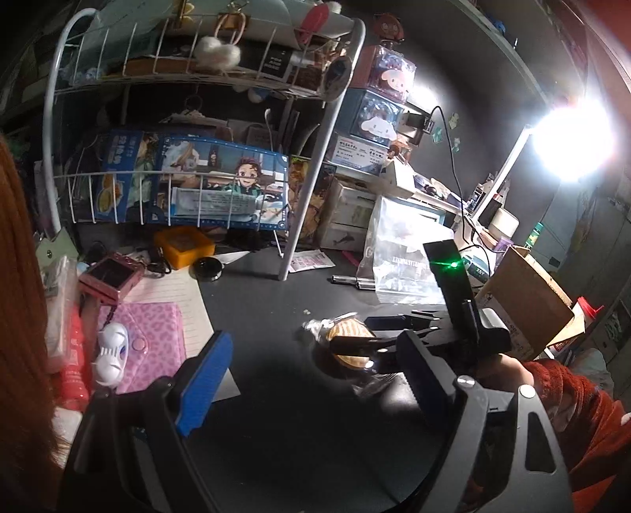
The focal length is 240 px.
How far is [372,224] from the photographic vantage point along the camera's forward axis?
0.385m

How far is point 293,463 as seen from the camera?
0.161 m

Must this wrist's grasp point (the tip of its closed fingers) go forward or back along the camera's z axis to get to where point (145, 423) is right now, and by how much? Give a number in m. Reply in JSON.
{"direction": "back", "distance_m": 0.083}

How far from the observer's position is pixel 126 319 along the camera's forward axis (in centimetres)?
17.5

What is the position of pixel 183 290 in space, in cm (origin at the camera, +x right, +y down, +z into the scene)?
(-16.6, 3.0, 27.2)

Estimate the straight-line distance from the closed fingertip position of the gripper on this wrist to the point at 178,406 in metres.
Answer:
0.084

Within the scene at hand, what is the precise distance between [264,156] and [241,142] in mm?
179

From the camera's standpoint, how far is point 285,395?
217 millimetres

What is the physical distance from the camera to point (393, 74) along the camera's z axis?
0.926 ft

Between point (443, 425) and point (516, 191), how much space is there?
2.980ft

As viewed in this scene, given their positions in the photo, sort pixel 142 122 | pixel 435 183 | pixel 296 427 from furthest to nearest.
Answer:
pixel 435 183 → pixel 142 122 → pixel 296 427

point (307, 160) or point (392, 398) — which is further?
point (307, 160)

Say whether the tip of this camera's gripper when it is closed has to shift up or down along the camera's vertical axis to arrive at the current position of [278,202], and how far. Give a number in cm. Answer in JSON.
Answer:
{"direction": "up", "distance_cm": 12.0}

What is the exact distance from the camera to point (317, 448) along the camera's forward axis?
17.9 centimetres

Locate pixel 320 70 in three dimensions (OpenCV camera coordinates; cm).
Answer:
(0.6, -21.5, 20.0)

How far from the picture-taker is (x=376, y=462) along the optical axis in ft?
0.576

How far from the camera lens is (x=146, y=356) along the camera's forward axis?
0.162 meters

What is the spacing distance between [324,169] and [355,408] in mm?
333

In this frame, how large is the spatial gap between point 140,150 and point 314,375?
0.341 meters

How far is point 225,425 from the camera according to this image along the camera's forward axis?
17.3 centimetres

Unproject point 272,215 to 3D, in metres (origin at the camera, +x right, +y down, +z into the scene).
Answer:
(-0.056, -0.067, 0.311)

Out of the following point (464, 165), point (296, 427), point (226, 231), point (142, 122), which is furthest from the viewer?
point (464, 165)

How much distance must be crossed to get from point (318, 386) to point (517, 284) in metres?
0.311

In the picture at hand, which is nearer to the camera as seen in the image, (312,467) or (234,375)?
(312,467)

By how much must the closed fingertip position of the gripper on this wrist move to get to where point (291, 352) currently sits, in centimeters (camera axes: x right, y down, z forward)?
(-2.6, 6.2, 13.2)

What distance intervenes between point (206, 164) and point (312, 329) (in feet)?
0.809

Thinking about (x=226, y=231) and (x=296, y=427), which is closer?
(x=296, y=427)
